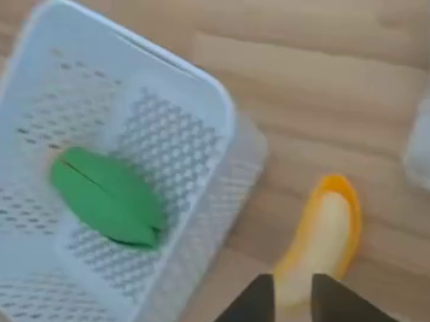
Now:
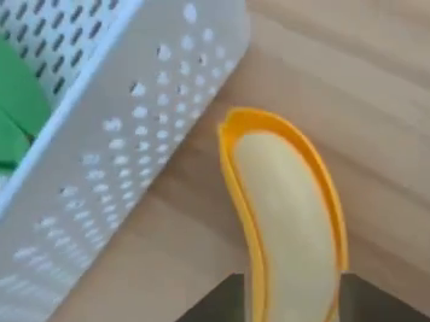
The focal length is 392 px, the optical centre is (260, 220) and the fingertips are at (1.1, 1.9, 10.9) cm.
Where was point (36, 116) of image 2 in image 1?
[158, 217]
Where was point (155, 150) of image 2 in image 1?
[222, 220]
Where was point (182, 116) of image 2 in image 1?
[235, 200]
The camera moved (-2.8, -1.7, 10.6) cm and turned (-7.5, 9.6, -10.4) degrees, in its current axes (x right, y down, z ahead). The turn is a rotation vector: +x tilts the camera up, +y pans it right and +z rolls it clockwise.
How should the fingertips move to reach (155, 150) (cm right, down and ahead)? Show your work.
Same point in image 1: (222, 220)
Lens distortion: small
Without the rotation = (222, 220) rotated by (7.5, -9.6, 10.4) degrees = (159, 154)
Shift in x = 159 - 155 = 4 px, too small to triangulate
Depth by eye ~ 13.2 cm
Right of the camera = (x - centre x) * depth / focal length = (155 - 260) * 13.2 / 392 = -3.5 cm
Down from the camera = (y - centre y) * depth / focal length = (150 - 220) * 13.2 / 392 = -2.4 cm
Offset = (right, down, depth) - fingertips = (-3.5, -2.4, 13.2) - (1.1, 1.9, 10.9) = (-4.6, -4.3, 2.3) cm
Would the fingertips close on that exact spot? no
